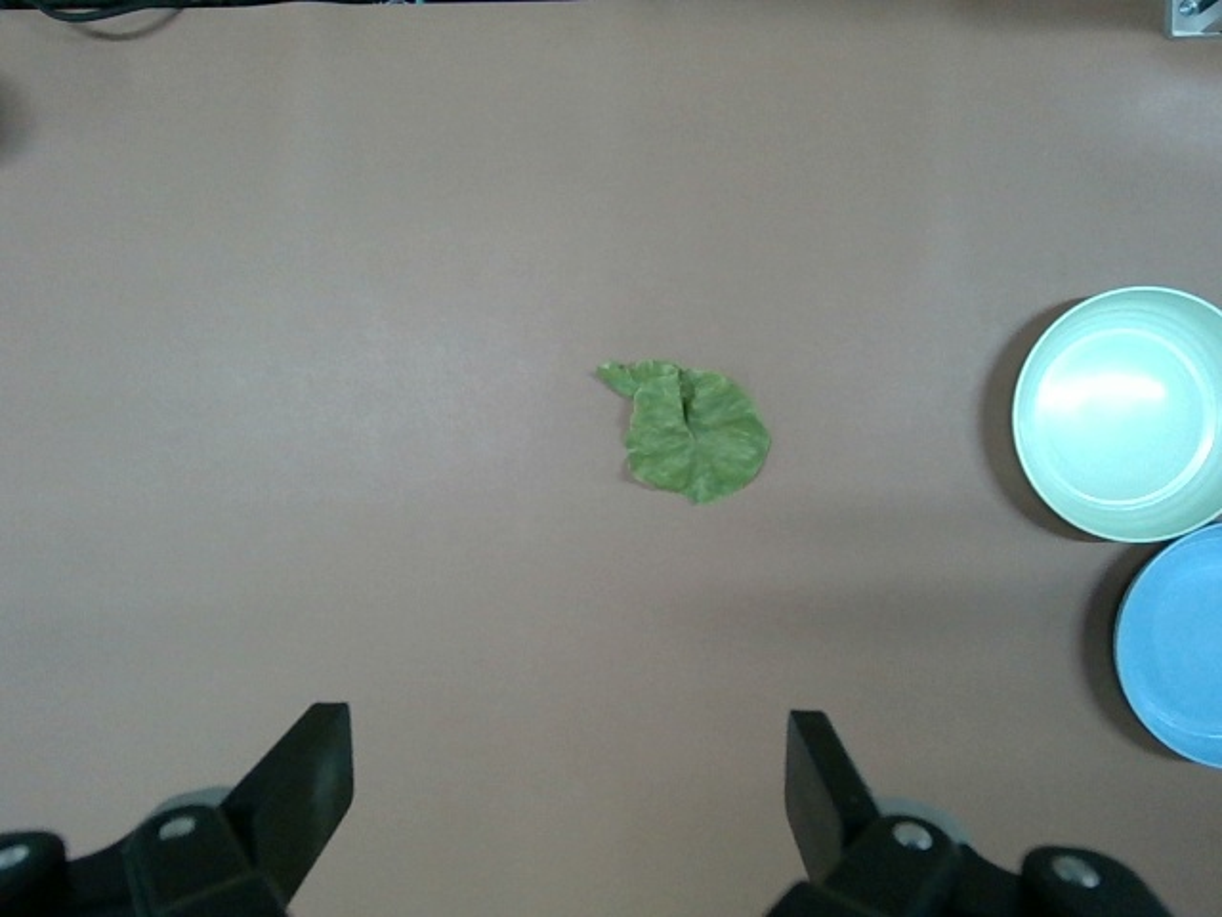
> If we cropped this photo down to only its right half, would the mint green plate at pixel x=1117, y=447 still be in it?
yes
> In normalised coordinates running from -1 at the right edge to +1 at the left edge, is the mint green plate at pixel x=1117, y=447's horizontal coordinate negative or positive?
negative
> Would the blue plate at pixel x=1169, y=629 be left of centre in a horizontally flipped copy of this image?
yes
